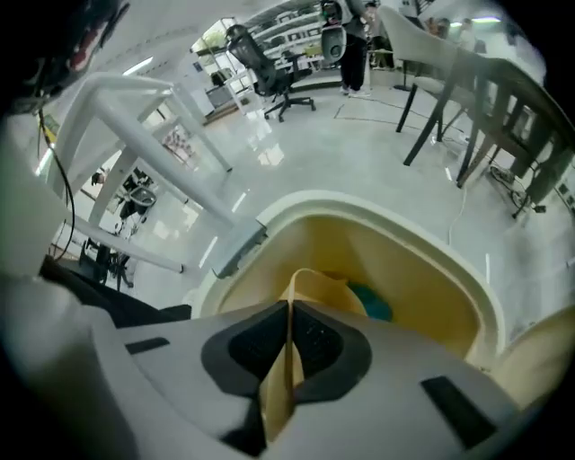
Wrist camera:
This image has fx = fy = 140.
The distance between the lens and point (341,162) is 71 cm.
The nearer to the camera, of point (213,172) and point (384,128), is point (384,128).
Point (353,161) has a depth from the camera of 69 cm.
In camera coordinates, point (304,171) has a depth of 76 cm.
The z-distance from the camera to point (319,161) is 77 cm.
